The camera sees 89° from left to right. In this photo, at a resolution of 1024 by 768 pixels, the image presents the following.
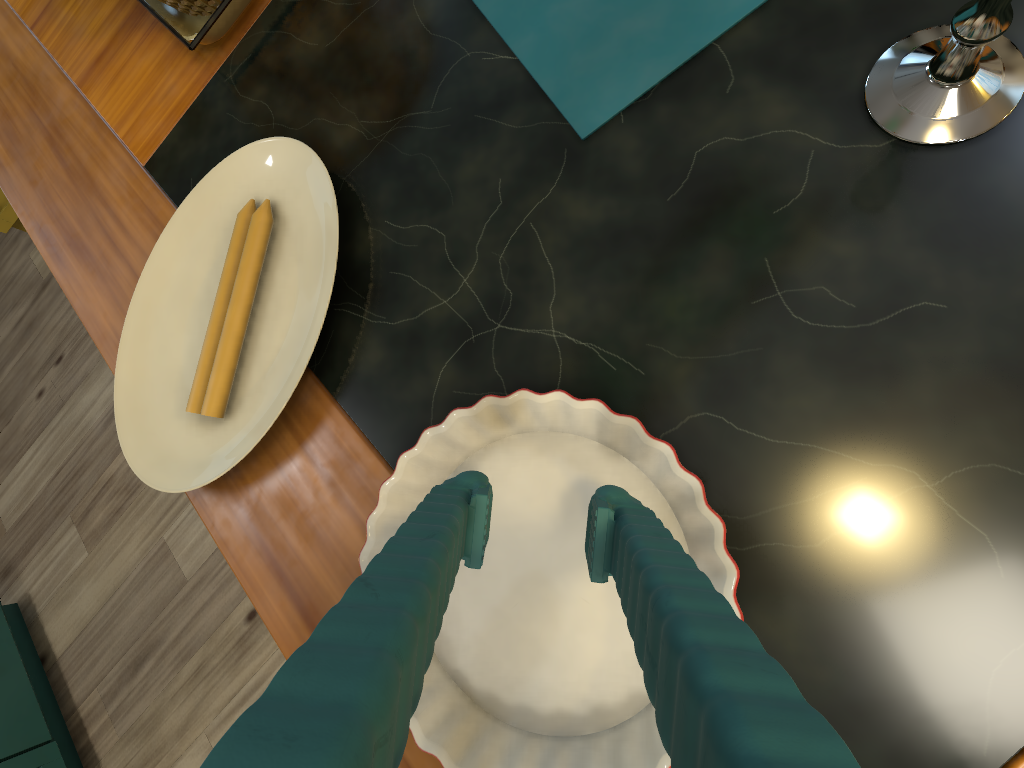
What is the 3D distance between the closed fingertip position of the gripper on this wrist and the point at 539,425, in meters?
0.104

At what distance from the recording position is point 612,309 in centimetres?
39.6

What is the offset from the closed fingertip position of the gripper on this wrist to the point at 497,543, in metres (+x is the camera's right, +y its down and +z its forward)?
(-0.026, 0.041, 0.093)

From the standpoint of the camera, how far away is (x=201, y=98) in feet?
1.985

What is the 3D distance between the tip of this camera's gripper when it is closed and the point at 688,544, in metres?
0.115

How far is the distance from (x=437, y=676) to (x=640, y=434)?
0.231 meters

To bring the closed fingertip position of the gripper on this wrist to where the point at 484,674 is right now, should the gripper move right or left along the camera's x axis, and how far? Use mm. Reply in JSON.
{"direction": "left", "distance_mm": 35}

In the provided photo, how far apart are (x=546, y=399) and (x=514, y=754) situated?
234 millimetres

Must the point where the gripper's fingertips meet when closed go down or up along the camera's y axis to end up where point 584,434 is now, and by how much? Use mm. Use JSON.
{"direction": "up", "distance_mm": 42}

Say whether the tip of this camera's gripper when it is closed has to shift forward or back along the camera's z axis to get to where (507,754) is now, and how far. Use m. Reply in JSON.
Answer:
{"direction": "forward", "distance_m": 0.048}

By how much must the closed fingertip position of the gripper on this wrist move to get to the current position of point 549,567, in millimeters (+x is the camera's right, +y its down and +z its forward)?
(12, 53, 78)

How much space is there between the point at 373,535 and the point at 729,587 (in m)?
0.241

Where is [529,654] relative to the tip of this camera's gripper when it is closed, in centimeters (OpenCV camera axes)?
(-0.3, 11.2, 7.2)

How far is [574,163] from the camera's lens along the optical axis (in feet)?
1.408

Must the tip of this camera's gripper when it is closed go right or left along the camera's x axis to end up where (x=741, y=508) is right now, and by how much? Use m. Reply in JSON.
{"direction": "right", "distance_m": 0.137}

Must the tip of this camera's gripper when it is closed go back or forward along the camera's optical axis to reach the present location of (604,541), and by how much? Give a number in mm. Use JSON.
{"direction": "back", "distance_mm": 35}

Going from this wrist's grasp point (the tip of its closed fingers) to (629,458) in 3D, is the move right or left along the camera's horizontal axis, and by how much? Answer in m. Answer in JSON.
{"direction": "right", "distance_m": 0.067}

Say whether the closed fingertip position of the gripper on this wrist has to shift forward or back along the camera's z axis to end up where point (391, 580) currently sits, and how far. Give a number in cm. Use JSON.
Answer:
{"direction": "back", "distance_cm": 15.1}

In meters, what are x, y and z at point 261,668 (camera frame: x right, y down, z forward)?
(-0.695, 0.789, 1.434)

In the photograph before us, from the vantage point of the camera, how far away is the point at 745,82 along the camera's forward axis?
393 millimetres
